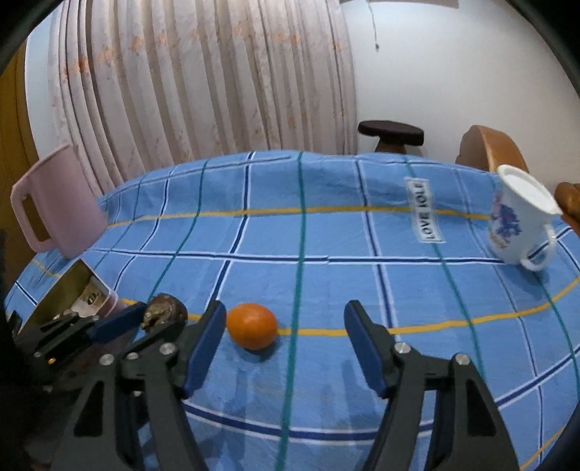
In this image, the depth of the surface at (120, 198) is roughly 372mm.
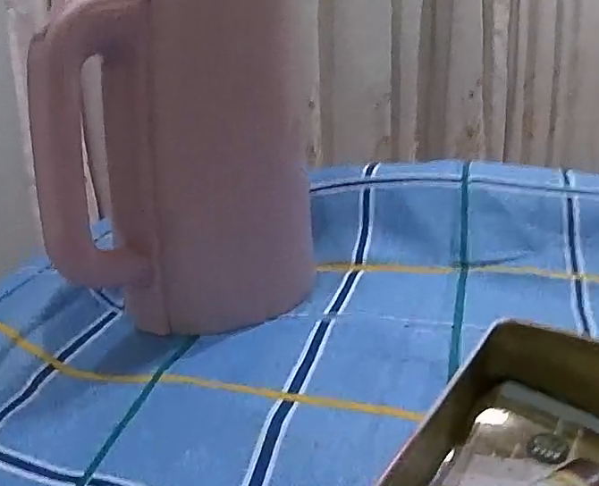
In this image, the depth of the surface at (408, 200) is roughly 412mm.
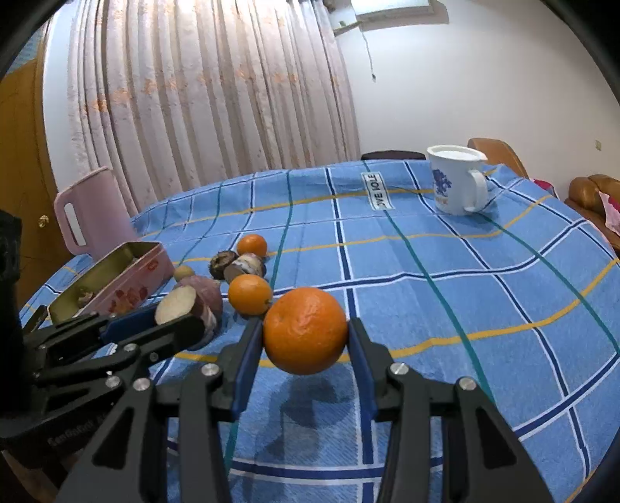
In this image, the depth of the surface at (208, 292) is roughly 184mm.
